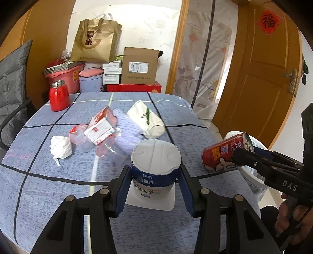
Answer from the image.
Q: For this image, determine the depth of the milk pouch at (x=154, y=166).
A: Its depth is about 0.10 meters.
Q: For this image, determine the depth of the point at (x=154, y=151).
A: Its depth is about 0.11 meters.
Q: For this image, determine the depth of the point at (x=199, y=199).
A: Its depth is about 0.07 meters.
Q: For this image, determine the depth of the point at (x=160, y=47).
A: Its depth is about 0.76 meters.
Q: For this image, determine the depth of the point at (x=222, y=192).
A: Its depth is about 0.17 meters.
Q: For this image, determine the depth of the point at (x=125, y=167).
A: Its depth is about 0.11 meters.
Q: Looking at this photo, what's the depth of the point at (x=75, y=87)?
A: Maybe 0.66 meters.
Q: Q: distance between the point at (x=160, y=47) and the milk pouch at (x=154, y=166)?
A: I get 1.00 meters.
